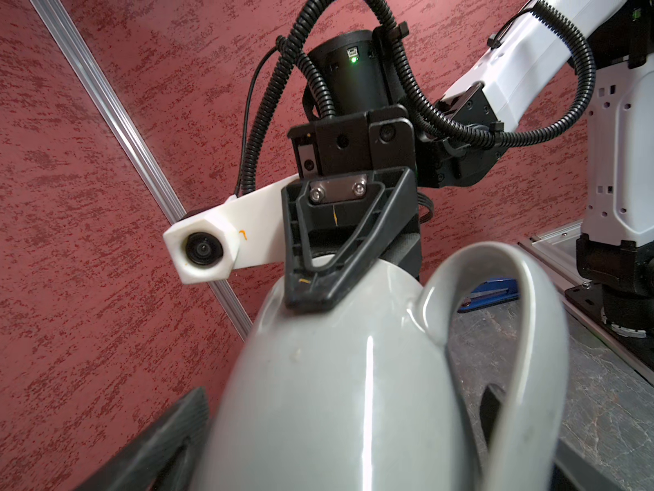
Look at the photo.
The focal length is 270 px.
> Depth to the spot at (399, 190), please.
Looks like 114 mm.
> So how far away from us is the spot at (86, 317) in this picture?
469 mm, roughly.
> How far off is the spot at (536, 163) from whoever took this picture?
Approximately 604 mm.
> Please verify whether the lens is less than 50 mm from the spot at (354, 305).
Nope.
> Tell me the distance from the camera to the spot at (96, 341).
About 470 mm from the camera.
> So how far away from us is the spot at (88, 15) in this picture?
About 602 mm.
